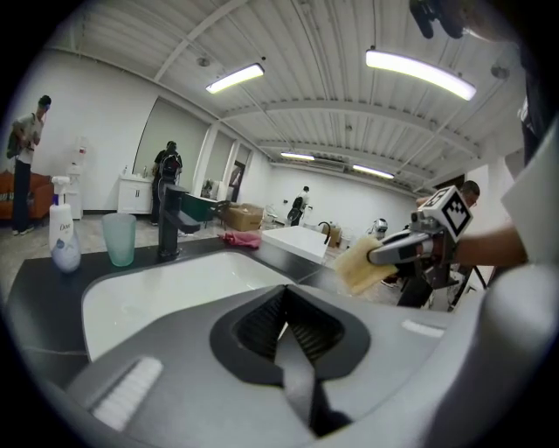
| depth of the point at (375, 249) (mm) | 190 |
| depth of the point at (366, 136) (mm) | 2382 |
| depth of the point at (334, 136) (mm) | 2877 |
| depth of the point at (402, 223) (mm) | 3466 |
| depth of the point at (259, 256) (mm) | 462 |
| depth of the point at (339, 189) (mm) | 4365 |
